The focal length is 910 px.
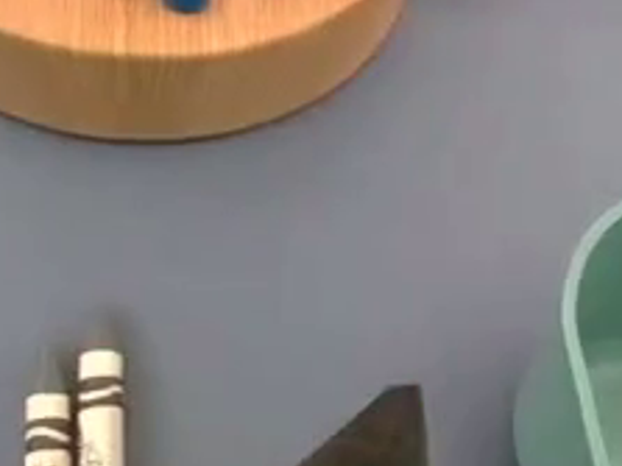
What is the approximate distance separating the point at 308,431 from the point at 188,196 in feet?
0.205

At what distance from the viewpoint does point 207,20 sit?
0.204 metres

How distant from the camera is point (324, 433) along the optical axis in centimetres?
19.6

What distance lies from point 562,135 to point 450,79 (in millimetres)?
33

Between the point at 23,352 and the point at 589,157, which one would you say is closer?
the point at 23,352

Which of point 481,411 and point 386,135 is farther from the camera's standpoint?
point 386,135

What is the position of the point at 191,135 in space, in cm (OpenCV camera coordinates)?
(-2.7, -2.3, 22.4)

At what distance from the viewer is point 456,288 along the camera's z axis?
216mm

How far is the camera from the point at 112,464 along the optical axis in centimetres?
18.1

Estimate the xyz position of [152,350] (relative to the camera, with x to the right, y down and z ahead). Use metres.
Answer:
(-0.033, 0.025, 0.201)

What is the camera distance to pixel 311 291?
8.35 inches

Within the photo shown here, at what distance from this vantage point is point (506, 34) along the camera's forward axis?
257mm

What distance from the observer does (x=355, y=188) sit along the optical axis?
0.744ft

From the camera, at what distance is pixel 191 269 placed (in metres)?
0.211

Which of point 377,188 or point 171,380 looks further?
point 377,188

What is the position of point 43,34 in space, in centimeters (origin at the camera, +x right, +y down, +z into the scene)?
(-5.3, -4.0, 19.7)

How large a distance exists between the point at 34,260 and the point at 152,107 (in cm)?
4.2

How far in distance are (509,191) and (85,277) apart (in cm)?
10.4

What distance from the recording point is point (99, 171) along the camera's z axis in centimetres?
22.1

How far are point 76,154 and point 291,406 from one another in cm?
7.8
